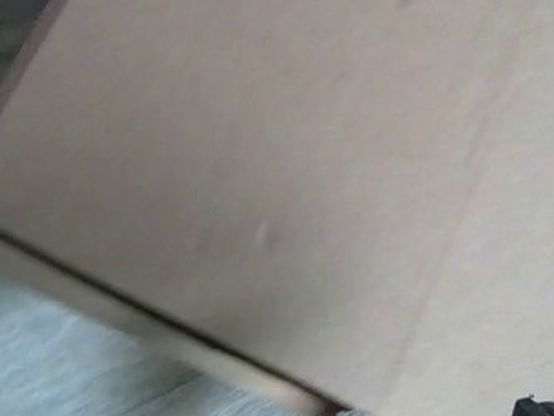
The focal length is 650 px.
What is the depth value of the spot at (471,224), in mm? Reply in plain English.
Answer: 150 mm, roughly.
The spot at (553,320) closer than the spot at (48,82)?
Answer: No.
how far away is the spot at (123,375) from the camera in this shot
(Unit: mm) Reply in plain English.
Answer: It's about 174 mm away.
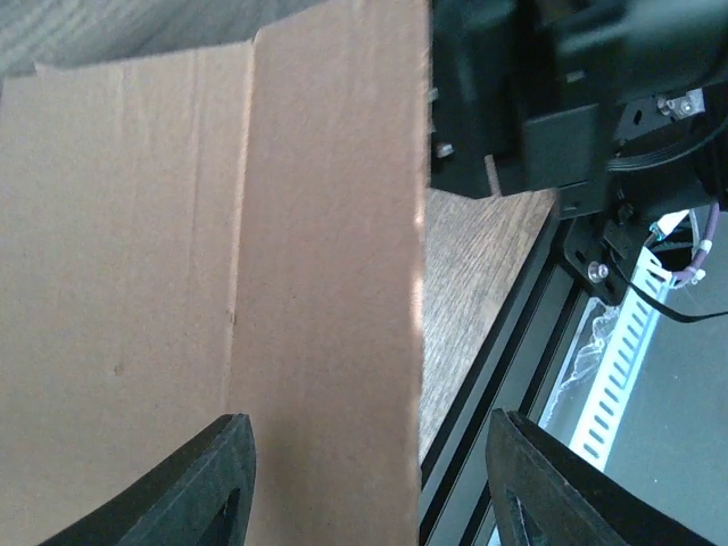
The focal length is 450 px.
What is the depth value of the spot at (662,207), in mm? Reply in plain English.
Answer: 316 mm, roughly.
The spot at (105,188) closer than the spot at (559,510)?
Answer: No.
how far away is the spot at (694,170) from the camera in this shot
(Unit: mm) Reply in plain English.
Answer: It's about 284 mm away.
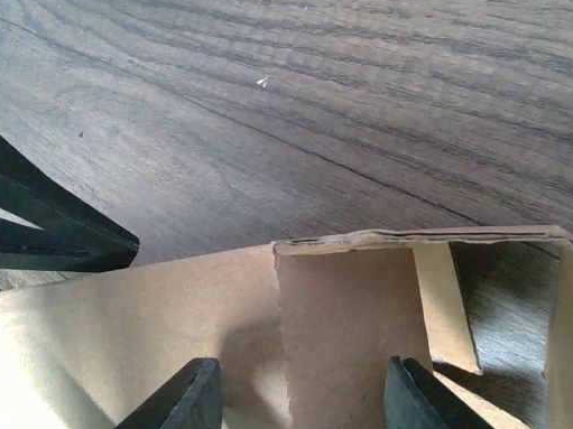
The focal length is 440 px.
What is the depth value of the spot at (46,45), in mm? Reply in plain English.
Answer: 302 mm, roughly.
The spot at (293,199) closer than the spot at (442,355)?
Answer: No.
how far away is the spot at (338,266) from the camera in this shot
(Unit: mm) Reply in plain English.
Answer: It's about 98 mm away.
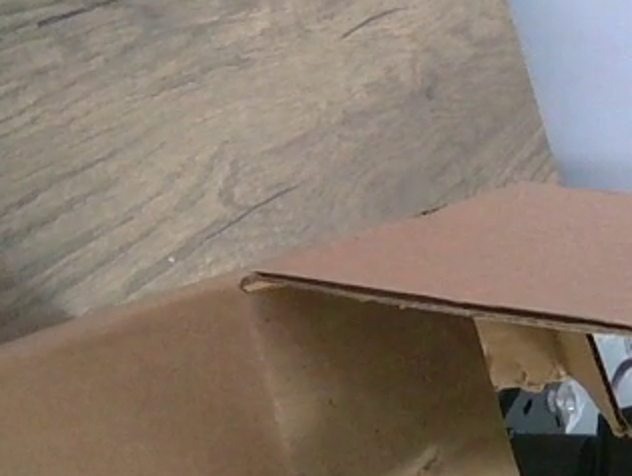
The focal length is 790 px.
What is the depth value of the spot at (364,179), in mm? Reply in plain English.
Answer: 442 mm, roughly.
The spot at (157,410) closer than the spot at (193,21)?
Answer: Yes.
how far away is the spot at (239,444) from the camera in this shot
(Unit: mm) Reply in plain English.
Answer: It's about 119 mm away.
